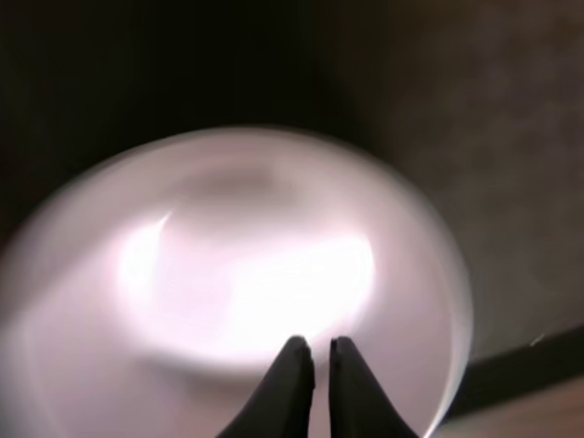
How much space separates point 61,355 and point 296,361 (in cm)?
9.5

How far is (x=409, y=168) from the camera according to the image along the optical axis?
0.460 feet

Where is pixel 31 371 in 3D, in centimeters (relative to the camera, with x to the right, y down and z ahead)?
(-8.7, 5.1, 13.5)

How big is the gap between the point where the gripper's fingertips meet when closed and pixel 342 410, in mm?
32

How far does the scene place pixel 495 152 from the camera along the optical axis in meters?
0.14

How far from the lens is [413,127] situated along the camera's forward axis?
0.14 metres

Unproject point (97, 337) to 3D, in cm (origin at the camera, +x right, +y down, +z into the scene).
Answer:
(-6.6, 4.0, 13.7)

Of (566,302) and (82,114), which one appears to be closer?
(82,114)

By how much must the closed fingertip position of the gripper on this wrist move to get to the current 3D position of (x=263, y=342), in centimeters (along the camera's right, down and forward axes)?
(-1.5, 1.2, 5.1)

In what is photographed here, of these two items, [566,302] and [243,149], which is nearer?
[243,149]

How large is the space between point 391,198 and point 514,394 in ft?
0.36

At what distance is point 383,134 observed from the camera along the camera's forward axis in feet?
0.45

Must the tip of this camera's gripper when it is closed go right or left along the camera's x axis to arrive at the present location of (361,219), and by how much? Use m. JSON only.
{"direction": "right", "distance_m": 0.020}

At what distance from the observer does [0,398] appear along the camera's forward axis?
5.47 inches

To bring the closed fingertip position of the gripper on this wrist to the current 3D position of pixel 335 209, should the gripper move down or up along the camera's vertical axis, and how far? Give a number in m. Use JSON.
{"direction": "up", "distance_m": 0.037}

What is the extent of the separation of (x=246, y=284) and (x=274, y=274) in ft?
0.03

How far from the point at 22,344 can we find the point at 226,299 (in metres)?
0.07

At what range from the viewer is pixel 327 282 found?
0.462 feet

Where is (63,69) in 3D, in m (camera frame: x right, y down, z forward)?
(-0.070, -0.046, 0.125)

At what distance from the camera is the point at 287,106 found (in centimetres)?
13.2

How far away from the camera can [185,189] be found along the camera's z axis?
12.9 cm

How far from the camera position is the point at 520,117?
138 mm

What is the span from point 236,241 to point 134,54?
67 millimetres
